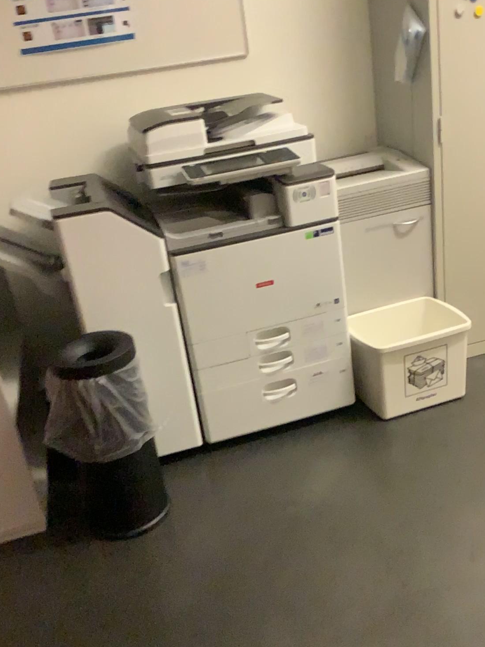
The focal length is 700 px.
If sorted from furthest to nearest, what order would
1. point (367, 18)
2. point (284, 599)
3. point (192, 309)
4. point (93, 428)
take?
point (367, 18) → point (192, 309) → point (93, 428) → point (284, 599)

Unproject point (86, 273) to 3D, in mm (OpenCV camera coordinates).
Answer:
(-475, -154, 2157)

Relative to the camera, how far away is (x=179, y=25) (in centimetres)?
262

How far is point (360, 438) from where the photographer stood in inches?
97.7

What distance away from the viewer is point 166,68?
2668mm

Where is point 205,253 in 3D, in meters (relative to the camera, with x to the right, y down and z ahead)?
(-0.12, -0.22, 2.24)

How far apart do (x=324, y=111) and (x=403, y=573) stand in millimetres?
1861

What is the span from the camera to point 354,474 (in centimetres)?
229

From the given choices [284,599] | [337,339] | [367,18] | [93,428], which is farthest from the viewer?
[367,18]

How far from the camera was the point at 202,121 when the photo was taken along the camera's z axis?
2.33m

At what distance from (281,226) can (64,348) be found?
0.79 m

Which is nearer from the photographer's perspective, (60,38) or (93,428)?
(93,428)

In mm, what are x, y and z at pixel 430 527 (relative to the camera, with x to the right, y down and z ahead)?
(545, 592, 2004)

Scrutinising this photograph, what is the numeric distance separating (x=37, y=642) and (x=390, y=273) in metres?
1.75

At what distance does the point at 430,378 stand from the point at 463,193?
71 centimetres

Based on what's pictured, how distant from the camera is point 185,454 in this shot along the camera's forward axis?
8.21ft

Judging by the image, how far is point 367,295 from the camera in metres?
2.70

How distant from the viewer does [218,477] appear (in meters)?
2.40

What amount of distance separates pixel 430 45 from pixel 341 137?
63 centimetres

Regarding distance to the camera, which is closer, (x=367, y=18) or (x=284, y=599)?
(x=284, y=599)

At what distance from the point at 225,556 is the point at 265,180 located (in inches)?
46.8

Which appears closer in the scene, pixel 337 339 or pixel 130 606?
pixel 130 606

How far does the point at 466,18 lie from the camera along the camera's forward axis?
2383mm
